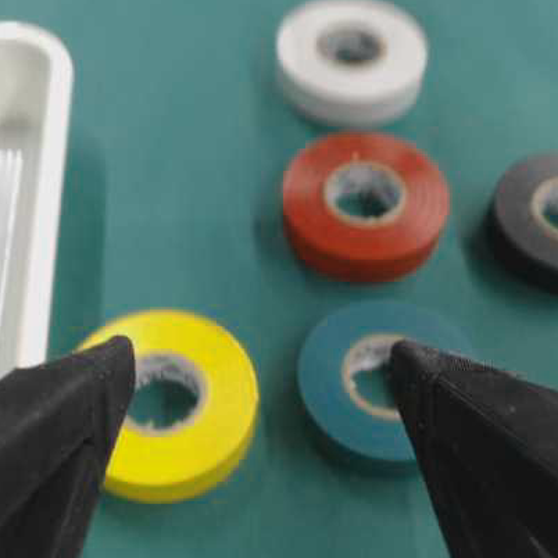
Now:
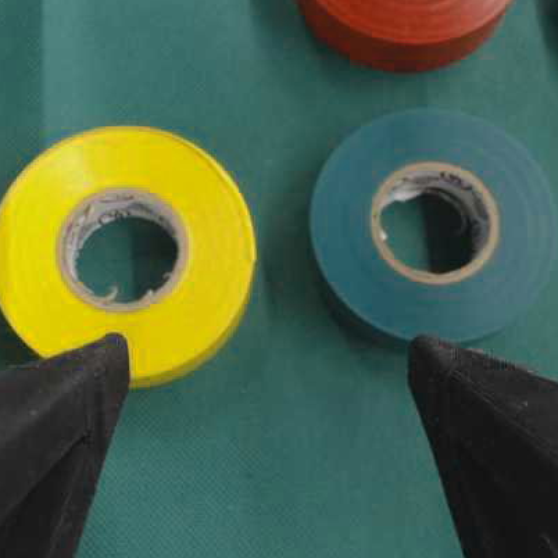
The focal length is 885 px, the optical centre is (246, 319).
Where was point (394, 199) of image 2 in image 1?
[361, 366]
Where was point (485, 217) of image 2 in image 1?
hidden
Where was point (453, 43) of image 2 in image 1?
[398, 260]
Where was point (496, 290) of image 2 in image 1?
hidden
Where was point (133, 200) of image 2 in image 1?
[167, 361]
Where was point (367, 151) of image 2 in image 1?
[338, 328]
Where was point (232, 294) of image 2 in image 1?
[240, 423]
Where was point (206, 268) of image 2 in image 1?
[220, 405]
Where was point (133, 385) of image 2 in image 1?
[163, 494]
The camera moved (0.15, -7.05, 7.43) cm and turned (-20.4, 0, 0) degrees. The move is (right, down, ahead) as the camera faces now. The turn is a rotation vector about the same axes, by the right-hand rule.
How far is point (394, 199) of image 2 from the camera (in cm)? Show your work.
In image 1: (361, 366)
Lens distortion: small
Corrected for the turn = (361, 366) rotated by (20.4, 0, 0) degrees = (366, 42)
Shift in y = 42 - 199 = -157 px
Pixels from centre = 42 - 319 = -277 px
Depth = (focal length × move down - pixels from centre × move ahead) / shift = (885 × (-7.05) - (-277) × 7.43) / (-157) = (-6239.25 - (-2058.11)) / (-157) = -4181.14 / (-157) = 26.6 cm
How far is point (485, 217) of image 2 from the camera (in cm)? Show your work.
In image 1: hidden, so can't triangulate
Depth ≈ 25.3 cm
